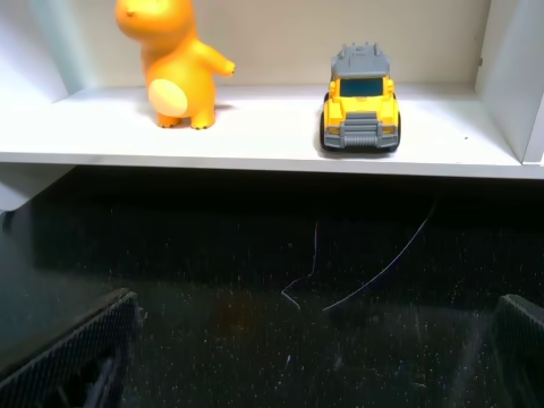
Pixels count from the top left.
> What is the range offset of the orange toy animal located at [171, 61] behind the yellow truck located at [360, 100] (centimeters)?
6.3
> Which is farther away in this picture, the surface at [270, 50] or the surface at [461, 280]?
surface at [270, 50]
> whats closer to the camera the surface at [83, 391] or the surface at [265, 289]
surface at [83, 391]
> I'm checking: the surface at [417, 253] further than 19 cm from the camera? True or false?
true
> Give me the range from the camera to the surface at [455, 322]. Use centimeters.
25.8
> What's the camera's distance to the surface at [186, 330] (centimeters)?
28.2
> Please estimate how far the orange toy animal located at [171, 61] lies from the yellow truck located at [360, 100]. Use centimeters.
17.4
